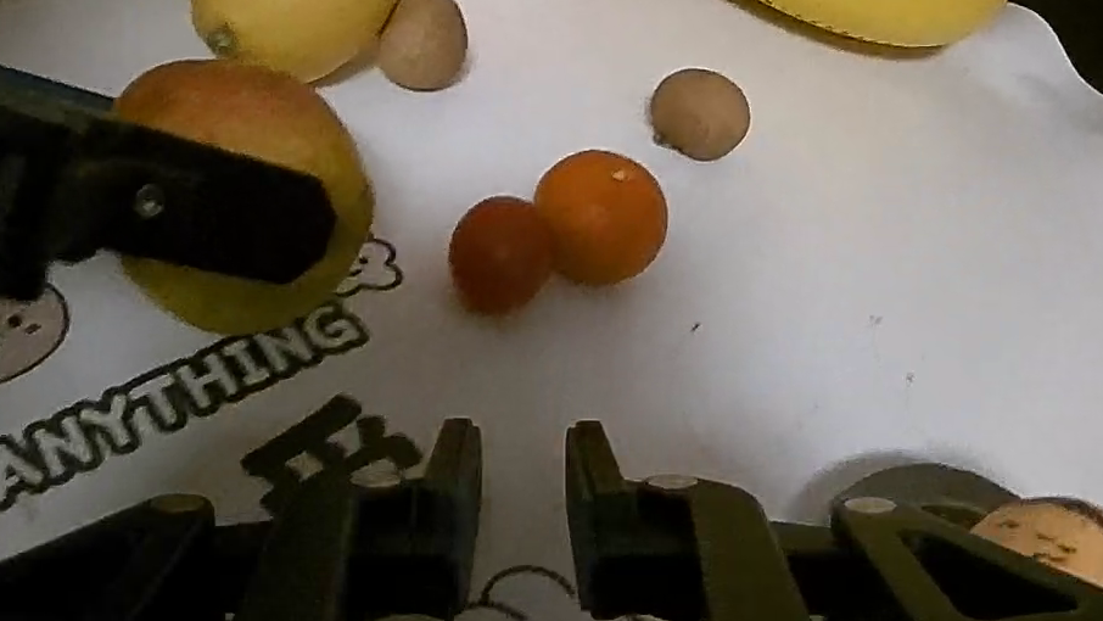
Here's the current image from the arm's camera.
Input: If I poke the left side of the red tomato @ x=502, y=255, as seen in the image, does it move closer to the mango?
Output: no
Input: Which direction, right or left, in the image should the red tomato @ x=502, y=255 be carried to place it onto the mango?
Output: left
Input: If this image were a map with north pointing down, which of the mango or the red tomato @ x=502, y=255 would lie further north?
Output: the red tomato
Input: To drag a selection box from the center of the mango to the center of the red tomato @ x=502, y=255 in top-origin pixel coordinates, would the y displacement be positive or negative?
Output: positive
